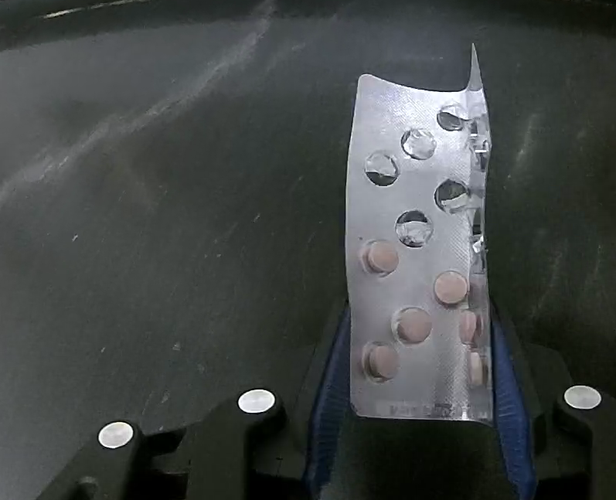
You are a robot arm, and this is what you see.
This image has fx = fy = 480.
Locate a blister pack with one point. x=418, y=256
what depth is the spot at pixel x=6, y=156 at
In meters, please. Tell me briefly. 0.330 meters or so.
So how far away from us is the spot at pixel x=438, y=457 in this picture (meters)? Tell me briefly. Somewhere near 0.194 meters.
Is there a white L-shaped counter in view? no
